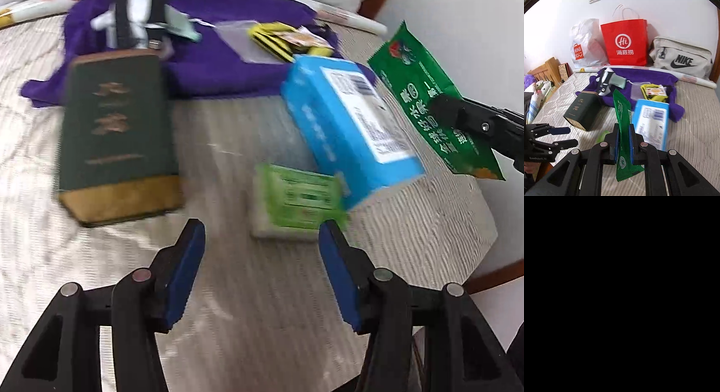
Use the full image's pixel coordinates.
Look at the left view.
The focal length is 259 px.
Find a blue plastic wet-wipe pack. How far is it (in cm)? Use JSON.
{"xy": [347, 124], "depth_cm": 21.2}
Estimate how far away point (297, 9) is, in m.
0.383
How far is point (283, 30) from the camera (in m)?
0.327
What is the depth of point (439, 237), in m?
0.263
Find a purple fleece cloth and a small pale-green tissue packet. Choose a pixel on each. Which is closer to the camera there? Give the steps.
Purple fleece cloth: at (216, 69), depth ≈ 23.2 cm
Small pale-green tissue packet: at (296, 199), depth ≈ 19.2 cm
Comparison: 19.2 < 23.2
Closer: small pale-green tissue packet
